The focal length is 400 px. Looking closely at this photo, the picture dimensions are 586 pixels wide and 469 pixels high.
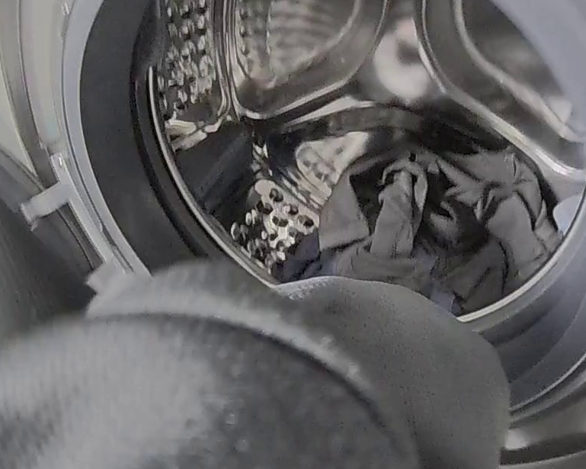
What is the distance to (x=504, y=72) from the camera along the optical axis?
344 millimetres

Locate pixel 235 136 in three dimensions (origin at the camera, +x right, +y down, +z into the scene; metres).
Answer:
(-0.074, -0.125, 0.496)

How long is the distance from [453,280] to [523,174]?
13.7 cm

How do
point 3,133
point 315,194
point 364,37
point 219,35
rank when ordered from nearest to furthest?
1. point 3,133
2. point 364,37
3. point 219,35
4. point 315,194

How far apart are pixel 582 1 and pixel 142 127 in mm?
284

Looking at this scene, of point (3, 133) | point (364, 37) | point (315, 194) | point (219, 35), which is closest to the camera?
point (3, 133)

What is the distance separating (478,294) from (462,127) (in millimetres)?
175

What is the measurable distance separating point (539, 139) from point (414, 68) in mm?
155

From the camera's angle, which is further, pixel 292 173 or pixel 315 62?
pixel 292 173

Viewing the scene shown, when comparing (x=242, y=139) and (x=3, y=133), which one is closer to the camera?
(x=3, y=133)

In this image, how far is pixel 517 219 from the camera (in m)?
0.342

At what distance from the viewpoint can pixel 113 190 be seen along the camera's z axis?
0.883 ft

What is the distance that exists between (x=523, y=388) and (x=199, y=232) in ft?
0.864

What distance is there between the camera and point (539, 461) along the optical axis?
0.691 ft

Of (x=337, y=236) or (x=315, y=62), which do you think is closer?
(x=337, y=236)

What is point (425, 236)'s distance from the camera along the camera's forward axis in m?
0.344

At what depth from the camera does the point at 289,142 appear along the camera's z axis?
538mm

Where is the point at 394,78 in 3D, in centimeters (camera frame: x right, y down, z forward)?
(11.0, -16.3, 39.0)

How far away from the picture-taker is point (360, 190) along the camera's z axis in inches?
14.28

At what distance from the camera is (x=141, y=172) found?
11.45 inches

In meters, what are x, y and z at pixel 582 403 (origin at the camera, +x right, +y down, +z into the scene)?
(0.143, 0.091, 0.171)

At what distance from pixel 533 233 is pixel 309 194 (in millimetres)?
297

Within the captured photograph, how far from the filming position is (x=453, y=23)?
1.089 feet
